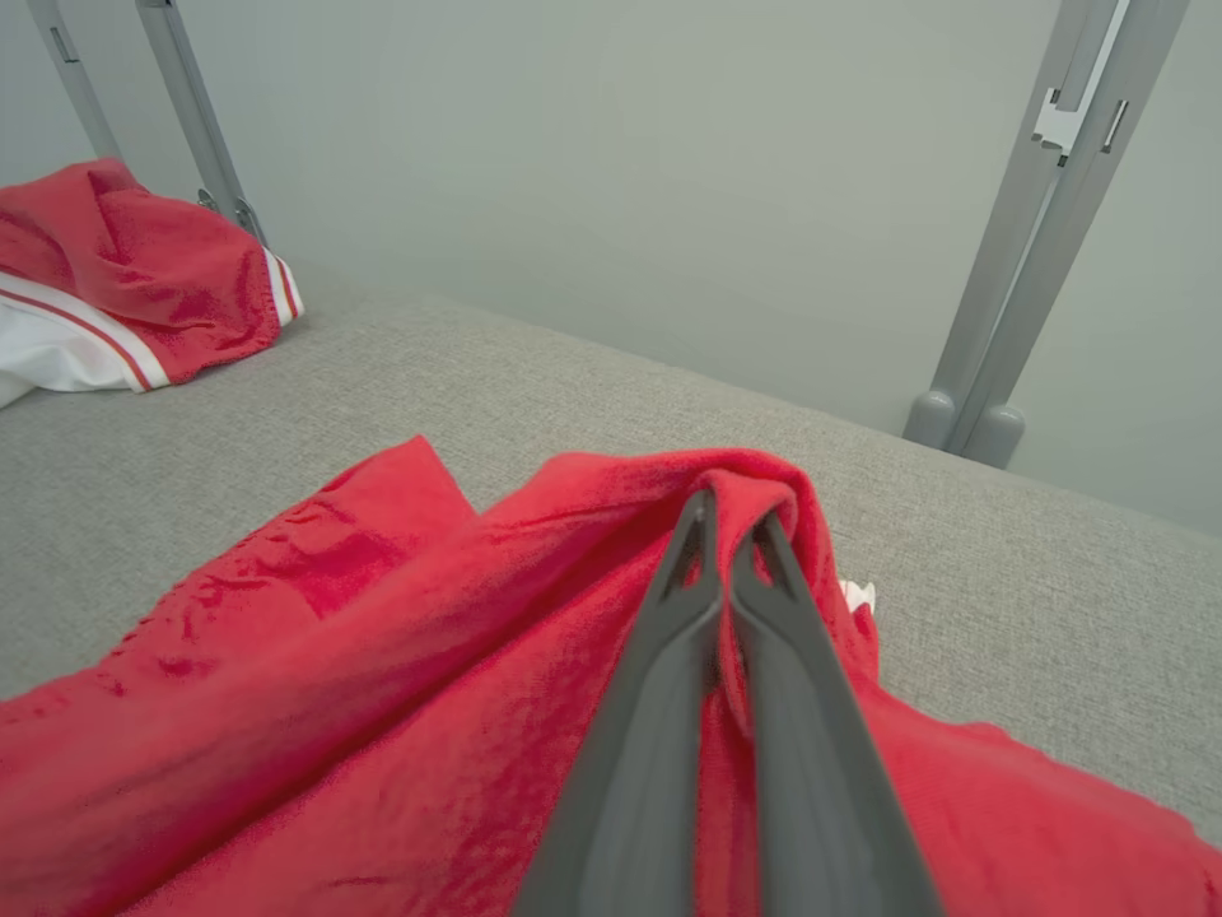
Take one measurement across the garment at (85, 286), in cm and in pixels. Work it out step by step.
Real size ~ 11.3 cm
Endpoints: (62, 170), (105, 387)
Size in pixels = sqrt((105 - 62)**2 + (387 - 170)**2) = 221 px
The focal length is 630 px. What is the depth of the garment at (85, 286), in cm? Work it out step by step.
Depth = focal length * real size / size in pixels = 630 * 11.3 / 221 = 32.2 cm
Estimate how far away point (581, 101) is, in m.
0.589
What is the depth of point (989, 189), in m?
0.497
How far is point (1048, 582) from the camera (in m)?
0.265
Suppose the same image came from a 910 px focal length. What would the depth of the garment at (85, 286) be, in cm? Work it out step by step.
Depth = focal length * real size / size in pixels = 910 * 11.3 / 221 = 46.5 cm
